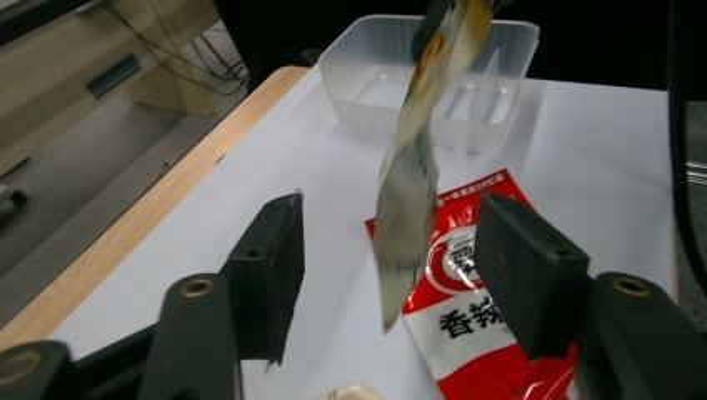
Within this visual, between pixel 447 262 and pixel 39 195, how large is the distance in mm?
1850

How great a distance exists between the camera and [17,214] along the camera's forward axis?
4.786ft

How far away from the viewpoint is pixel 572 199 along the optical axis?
0.35 m

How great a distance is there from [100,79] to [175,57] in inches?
12.15

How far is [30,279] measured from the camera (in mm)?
1229

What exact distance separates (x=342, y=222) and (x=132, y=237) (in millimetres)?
273

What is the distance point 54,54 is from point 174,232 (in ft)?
3.72

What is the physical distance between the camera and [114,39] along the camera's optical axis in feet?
4.14

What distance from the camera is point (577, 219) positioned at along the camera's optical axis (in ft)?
1.10

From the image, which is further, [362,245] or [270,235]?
[362,245]

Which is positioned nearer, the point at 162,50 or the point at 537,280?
the point at 537,280

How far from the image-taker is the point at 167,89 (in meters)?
1.66

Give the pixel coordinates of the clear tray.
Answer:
(377, 90)

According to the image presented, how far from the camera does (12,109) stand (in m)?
1.07

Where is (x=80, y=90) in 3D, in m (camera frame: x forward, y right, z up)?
(1.215, -0.925, 0.371)

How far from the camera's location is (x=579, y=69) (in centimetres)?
70.2

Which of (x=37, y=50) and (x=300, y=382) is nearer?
(x=300, y=382)

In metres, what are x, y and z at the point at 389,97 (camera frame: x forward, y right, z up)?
(0.517, 0.050, 0.147)
